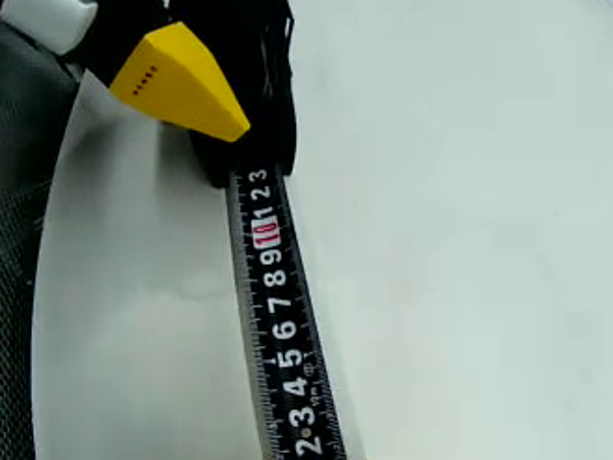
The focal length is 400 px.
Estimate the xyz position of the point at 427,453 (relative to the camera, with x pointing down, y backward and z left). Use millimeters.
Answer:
(77, -118, -43)

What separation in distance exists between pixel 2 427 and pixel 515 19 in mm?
430

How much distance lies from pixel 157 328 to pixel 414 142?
0.146m

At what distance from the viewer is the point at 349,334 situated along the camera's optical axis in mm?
142

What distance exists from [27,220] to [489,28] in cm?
33.6

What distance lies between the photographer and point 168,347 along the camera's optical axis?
0.143 meters

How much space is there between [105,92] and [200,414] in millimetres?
214

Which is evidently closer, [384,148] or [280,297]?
[280,297]

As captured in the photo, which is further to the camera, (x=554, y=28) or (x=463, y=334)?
(x=554, y=28)

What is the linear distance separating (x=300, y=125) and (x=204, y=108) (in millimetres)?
79

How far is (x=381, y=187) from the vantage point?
175 mm

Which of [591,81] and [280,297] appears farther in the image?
[591,81]

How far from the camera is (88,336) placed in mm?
146

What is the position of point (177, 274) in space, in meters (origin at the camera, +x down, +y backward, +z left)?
(0.018, -0.158, 0.054)

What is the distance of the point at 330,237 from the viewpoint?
0.534 feet

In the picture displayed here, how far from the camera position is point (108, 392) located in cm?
13.4

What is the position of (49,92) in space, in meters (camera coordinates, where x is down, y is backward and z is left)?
(-0.106, -0.228, 0.181)

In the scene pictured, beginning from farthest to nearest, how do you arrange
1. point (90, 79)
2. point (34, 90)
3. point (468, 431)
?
1. point (90, 79)
2. point (34, 90)
3. point (468, 431)

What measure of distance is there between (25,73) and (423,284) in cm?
28.2

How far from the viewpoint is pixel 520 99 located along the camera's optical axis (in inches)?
8.12

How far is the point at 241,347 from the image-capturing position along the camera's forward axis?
0.464 feet

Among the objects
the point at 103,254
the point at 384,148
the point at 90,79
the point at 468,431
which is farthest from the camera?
the point at 90,79

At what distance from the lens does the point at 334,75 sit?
21.7cm
